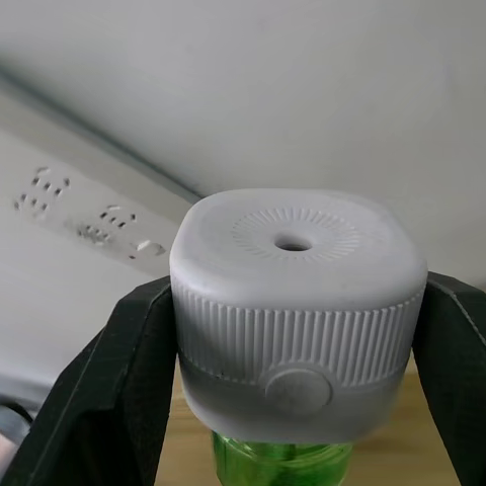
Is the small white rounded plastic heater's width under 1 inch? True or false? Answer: false
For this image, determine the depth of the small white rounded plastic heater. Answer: 2.8 inches
